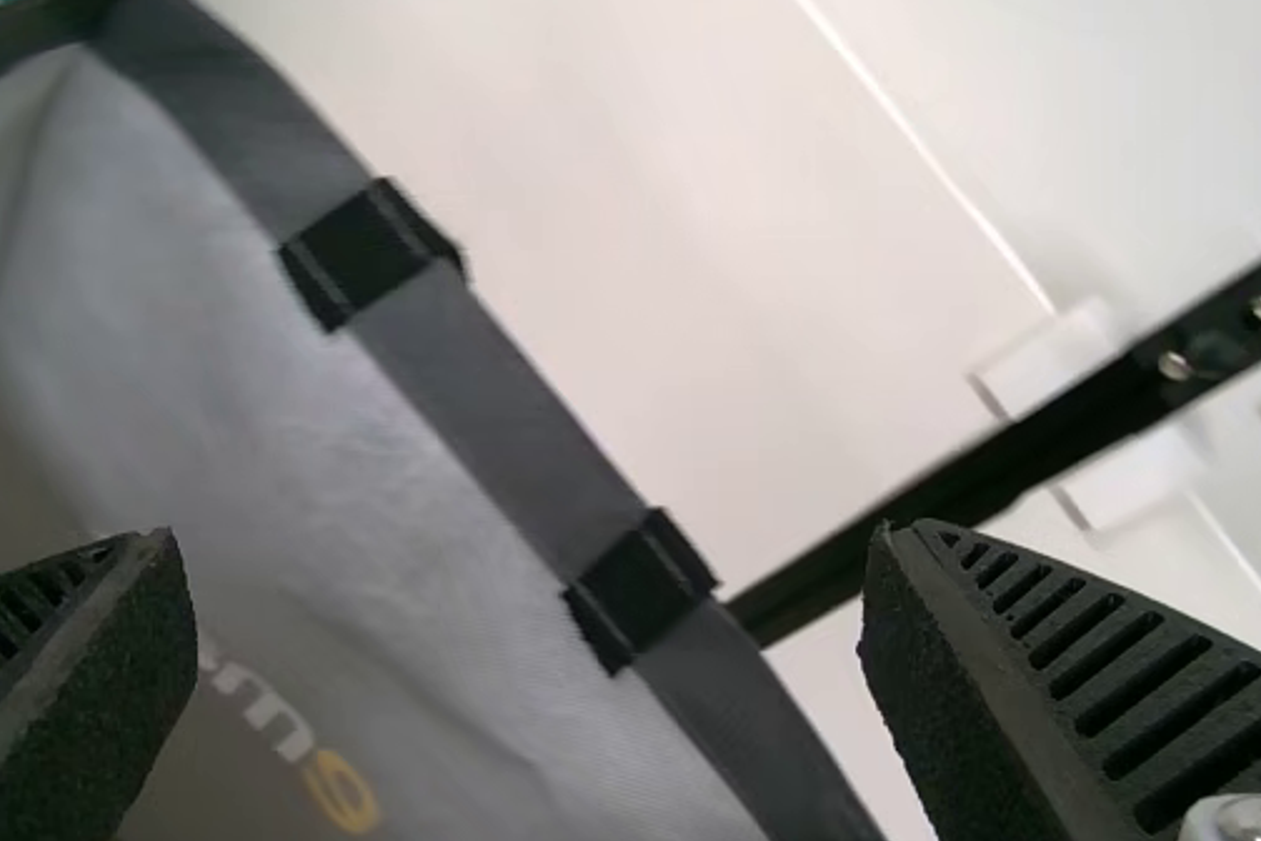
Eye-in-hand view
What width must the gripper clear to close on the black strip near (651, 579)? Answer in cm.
about 2.6cm

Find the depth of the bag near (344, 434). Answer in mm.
about 263mm

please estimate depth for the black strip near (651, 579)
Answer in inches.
about 9.7in

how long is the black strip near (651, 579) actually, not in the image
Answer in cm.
about 3.7cm

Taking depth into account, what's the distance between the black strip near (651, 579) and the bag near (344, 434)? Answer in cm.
about 9.1cm

